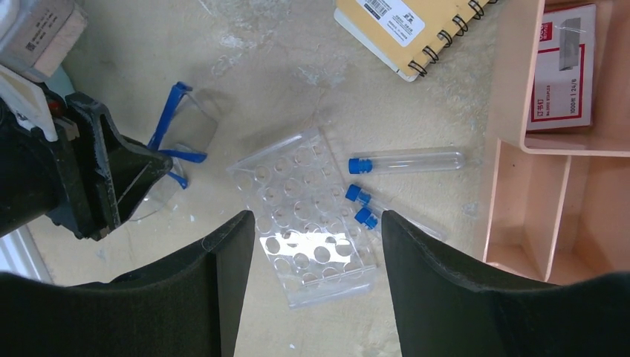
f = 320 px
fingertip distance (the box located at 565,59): 0.178 meters.
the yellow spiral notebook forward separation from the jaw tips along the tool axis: 0.136 meters.
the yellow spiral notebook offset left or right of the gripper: Right 0.059 meters.
